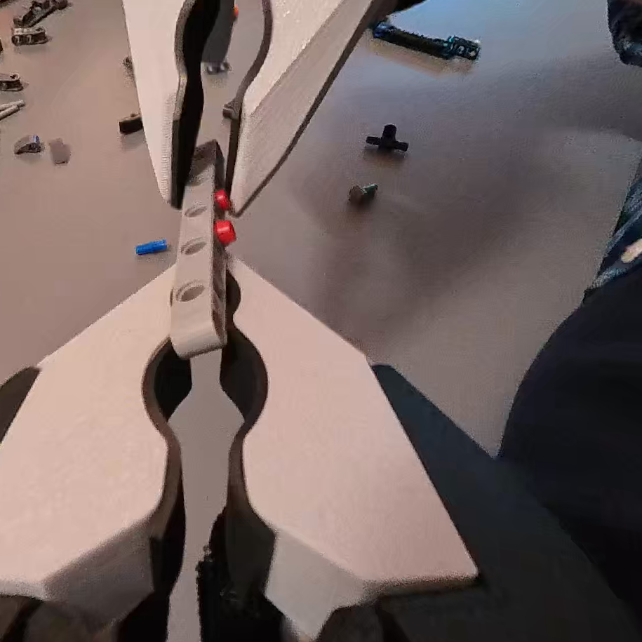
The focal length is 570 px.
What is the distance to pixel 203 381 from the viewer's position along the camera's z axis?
24.4 centimetres

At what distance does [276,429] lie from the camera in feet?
0.27

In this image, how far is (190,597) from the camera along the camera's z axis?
0.647ft

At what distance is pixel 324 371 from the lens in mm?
96

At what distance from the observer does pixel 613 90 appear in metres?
0.42

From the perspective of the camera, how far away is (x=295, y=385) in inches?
3.61

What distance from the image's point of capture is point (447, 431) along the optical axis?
8.8 centimetres
